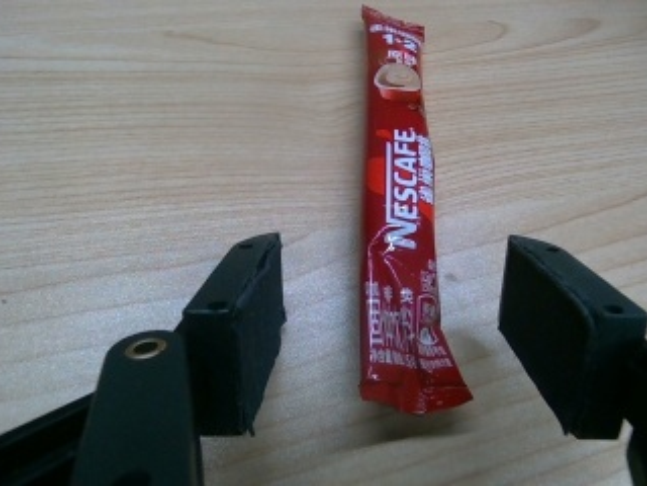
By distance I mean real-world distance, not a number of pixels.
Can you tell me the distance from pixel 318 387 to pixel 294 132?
0.268 ft

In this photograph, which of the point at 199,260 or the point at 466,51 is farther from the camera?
the point at 466,51

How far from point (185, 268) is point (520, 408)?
0.09 m

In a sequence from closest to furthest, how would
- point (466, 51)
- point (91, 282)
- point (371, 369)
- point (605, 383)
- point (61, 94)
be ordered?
point (605, 383) → point (371, 369) → point (91, 282) → point (61, 94) → point (466, 51)

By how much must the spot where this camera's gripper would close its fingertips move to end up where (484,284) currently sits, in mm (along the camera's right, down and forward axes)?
(28, 4, 7)

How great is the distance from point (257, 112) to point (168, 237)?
54mm

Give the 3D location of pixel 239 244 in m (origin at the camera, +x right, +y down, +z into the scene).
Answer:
(-0.017, 0.000, 0.089)

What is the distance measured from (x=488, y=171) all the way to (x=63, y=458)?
0.13m

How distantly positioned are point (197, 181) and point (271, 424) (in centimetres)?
7.2

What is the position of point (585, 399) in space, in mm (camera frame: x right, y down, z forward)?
(42, 25, 67)

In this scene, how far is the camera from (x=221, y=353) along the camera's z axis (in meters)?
0.07

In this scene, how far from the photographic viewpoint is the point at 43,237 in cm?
11.7

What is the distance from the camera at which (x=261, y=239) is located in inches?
3.59

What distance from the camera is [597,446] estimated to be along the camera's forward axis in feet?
0.32

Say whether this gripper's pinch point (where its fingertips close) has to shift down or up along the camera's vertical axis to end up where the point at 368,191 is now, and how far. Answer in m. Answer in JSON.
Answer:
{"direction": "up", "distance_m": 0.021}

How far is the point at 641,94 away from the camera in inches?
6.73

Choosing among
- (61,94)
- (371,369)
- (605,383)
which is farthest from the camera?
(61,94)

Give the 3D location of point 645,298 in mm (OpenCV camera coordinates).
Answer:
(93, 16, 120)

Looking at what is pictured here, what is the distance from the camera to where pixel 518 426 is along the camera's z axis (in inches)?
3.92

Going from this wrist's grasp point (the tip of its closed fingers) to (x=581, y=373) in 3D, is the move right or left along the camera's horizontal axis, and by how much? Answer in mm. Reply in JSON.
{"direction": "right", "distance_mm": 24}

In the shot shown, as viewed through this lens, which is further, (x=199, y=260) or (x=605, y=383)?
(x=199, y=260)

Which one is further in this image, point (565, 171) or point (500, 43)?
point (500, 43)

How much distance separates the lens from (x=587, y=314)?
0.214 ft

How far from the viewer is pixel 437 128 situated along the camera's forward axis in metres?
0.15

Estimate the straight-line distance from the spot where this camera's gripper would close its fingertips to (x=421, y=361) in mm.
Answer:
26

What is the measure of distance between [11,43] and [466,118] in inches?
6.24

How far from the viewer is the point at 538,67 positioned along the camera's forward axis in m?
0.17
